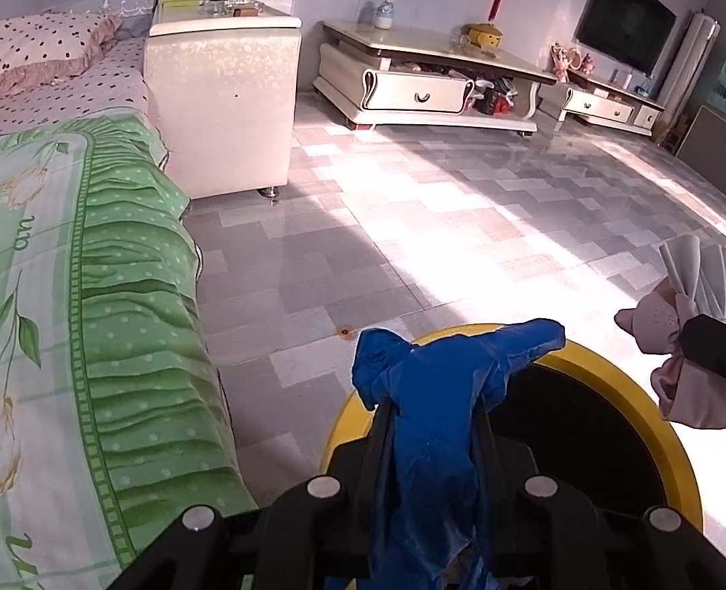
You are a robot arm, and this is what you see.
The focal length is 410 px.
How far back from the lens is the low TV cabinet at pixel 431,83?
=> approximately 71.9 in
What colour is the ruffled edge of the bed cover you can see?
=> Green with pale dots
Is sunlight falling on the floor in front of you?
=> Yes, bright sunlight falls across part of the floor.
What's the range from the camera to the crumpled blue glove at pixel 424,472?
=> approximately 3.6 in
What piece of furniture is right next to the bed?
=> A white cabinet
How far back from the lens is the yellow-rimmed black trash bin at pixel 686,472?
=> approximately 8.4 in
